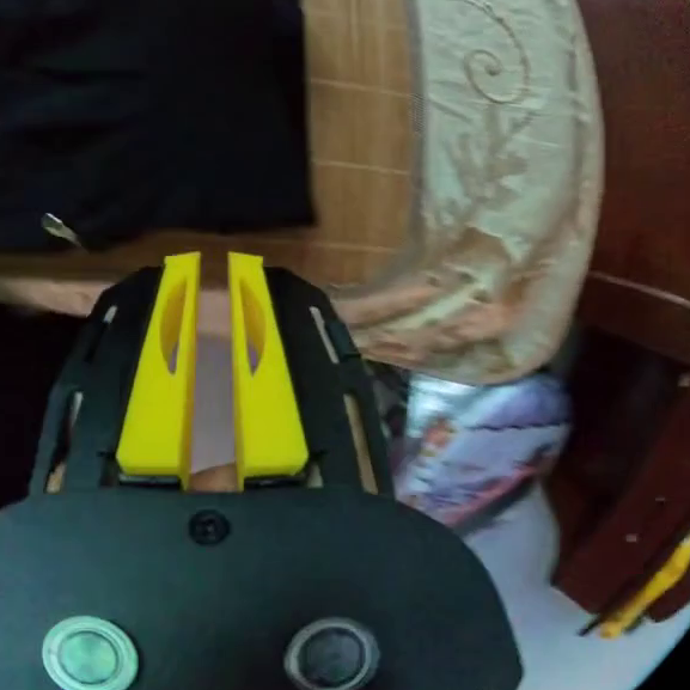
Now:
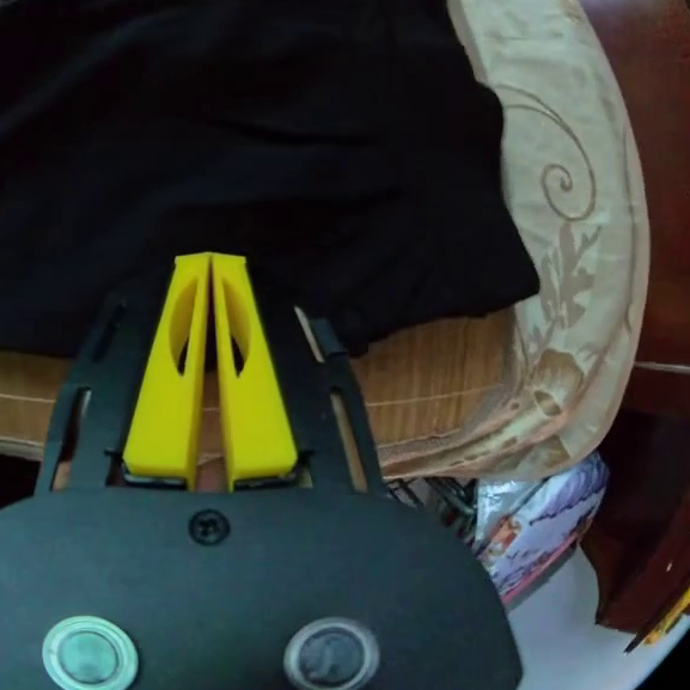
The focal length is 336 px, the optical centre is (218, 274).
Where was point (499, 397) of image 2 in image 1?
[407, 263]
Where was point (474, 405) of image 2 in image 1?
[376, 265]
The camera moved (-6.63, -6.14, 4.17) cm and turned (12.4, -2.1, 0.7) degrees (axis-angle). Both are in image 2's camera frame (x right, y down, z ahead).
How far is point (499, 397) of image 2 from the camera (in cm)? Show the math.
Same point in image 1: (407, 263)
Lens distortion: too large to triangulate
Depth by eye ≈ 22.4 cm
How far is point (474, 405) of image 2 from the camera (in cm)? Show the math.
Same point in image 1: (376, 265)
Lens distortion: too large to triangulate
Depth by eye ≈ 22.4 cm
